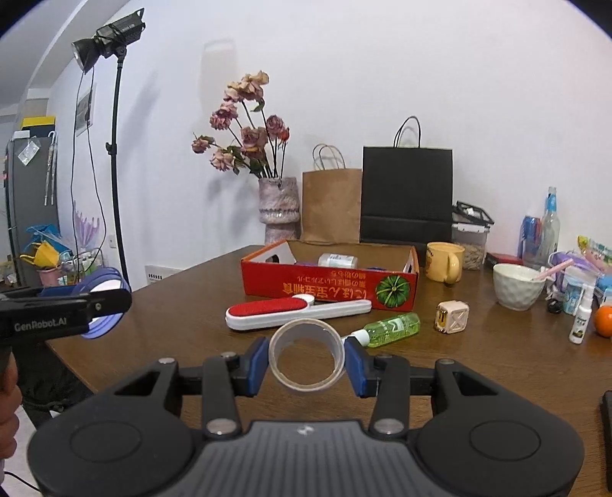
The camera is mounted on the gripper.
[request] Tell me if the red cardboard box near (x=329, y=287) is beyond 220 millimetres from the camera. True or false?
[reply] True.
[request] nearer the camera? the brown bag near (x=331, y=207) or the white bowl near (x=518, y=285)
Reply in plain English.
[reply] The white bowl is nearer the lens.
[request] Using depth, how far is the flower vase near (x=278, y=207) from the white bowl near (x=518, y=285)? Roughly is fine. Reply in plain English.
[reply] About 695 millimetres apart.
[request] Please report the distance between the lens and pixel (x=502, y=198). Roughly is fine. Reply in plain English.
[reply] Somewhere near 691 millimetres.
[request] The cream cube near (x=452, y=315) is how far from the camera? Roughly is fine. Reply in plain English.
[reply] Somewhere near 380 millimetres.
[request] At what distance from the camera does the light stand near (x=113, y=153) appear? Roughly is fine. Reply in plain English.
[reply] Its depth is about 814 millimetres.
